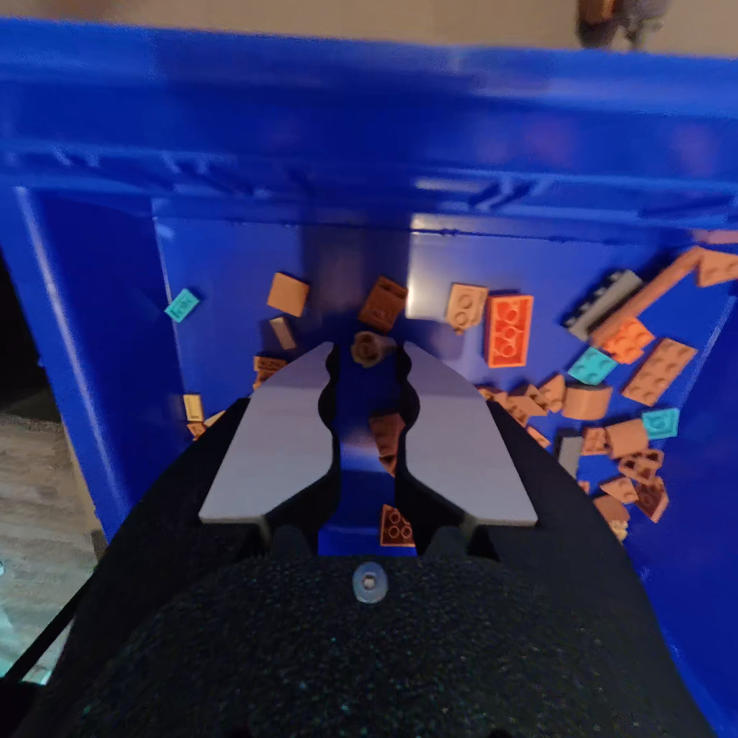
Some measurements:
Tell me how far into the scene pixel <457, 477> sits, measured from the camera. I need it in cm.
7.1

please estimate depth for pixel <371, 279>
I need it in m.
0.142

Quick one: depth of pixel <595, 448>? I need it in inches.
6.6

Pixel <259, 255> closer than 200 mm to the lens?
yes

